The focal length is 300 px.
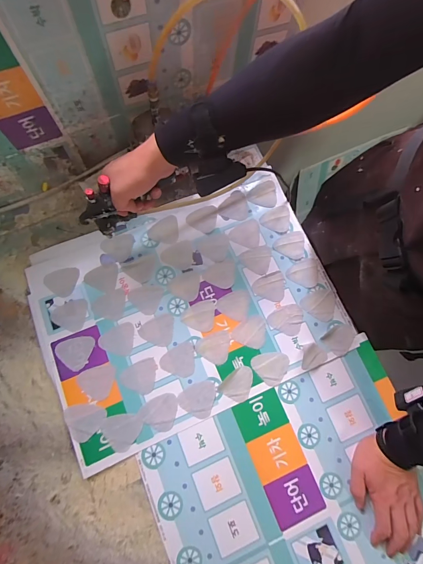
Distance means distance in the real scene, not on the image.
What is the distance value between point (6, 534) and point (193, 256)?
0.489 metres

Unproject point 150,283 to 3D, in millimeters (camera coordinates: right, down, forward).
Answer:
(-115, 3, 570)

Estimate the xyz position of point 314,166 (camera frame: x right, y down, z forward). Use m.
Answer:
(0.378, -0.424, 1.101)

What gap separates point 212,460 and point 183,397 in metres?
0.114

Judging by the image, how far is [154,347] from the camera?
54.5 cm

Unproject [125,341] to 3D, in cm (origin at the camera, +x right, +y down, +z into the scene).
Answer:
(-15.5, 10.7, 54.3)

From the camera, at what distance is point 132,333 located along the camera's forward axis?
0.547 meters

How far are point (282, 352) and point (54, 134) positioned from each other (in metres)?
0.571

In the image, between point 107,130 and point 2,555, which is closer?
point 2,555

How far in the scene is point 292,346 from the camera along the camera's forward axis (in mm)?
559

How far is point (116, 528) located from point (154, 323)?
0.325m

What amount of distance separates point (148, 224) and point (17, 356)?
338mm

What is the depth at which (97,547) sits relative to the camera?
0.447 m

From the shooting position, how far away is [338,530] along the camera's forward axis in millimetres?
510

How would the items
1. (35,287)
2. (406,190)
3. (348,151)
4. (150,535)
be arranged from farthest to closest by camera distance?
(348,151) → (35,287) → (150,535) → (406,190)

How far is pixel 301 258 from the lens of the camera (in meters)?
0.593

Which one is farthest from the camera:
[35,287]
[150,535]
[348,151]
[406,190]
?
[348,151]

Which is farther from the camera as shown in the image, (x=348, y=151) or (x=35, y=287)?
(x=348, y=151)

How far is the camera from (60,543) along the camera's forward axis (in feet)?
1.385

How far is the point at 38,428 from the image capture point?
508mm

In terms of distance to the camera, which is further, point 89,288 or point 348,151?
point 348,151

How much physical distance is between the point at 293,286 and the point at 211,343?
0.628 feet

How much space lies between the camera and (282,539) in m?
0.498
